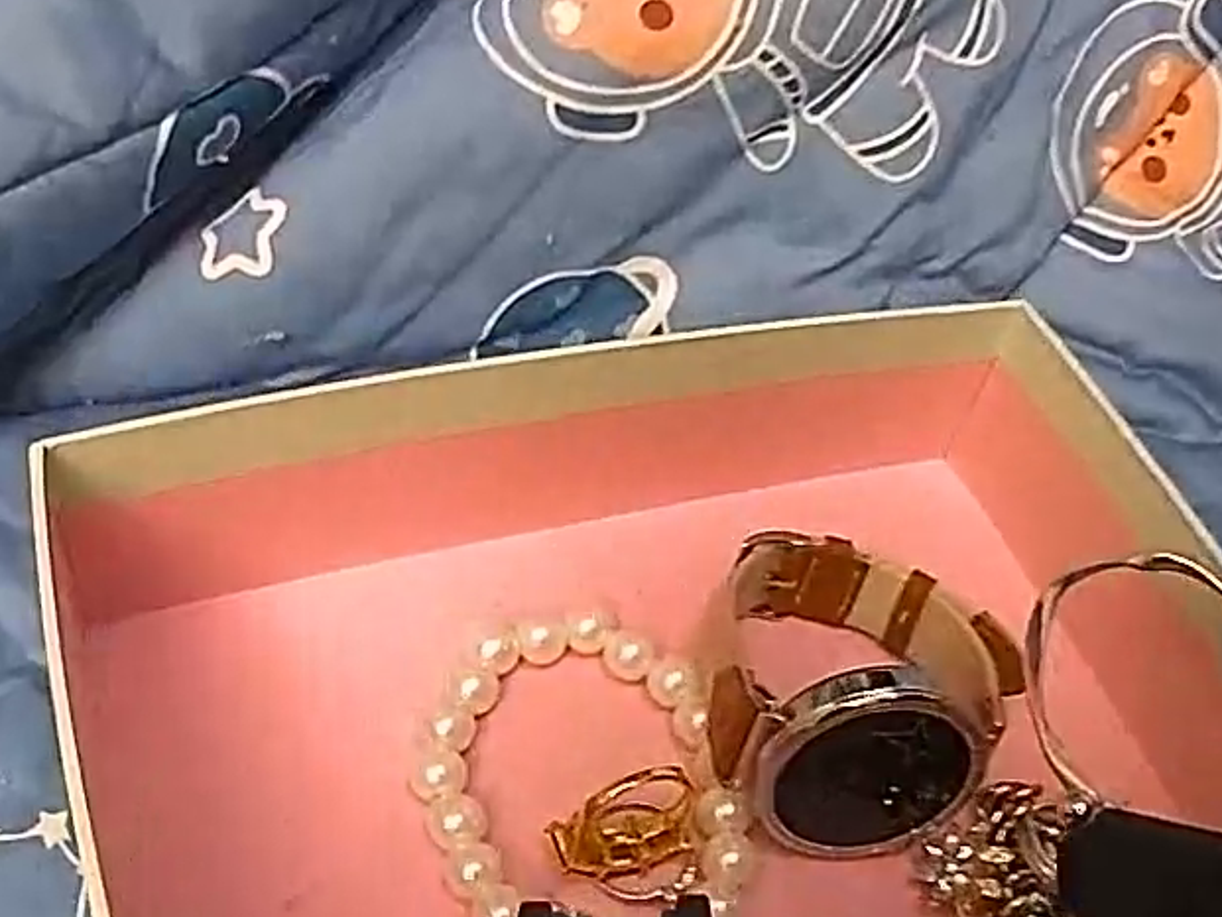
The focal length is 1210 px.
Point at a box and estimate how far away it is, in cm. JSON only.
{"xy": [268, 581], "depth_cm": 22.2}
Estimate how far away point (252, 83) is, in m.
0.221
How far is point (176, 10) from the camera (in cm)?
20.1
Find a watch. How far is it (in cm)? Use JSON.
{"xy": [847, 768], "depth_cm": 19.4}
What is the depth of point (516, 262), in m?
0.257
